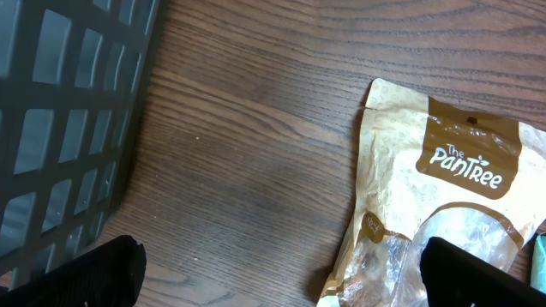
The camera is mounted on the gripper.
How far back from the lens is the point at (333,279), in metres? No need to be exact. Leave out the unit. 0.22
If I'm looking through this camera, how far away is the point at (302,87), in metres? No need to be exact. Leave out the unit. 0.22
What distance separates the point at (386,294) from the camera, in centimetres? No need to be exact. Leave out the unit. 20
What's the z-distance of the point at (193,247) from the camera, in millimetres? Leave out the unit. 241
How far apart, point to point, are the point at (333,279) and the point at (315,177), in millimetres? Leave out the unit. 80
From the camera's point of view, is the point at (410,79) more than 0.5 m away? No
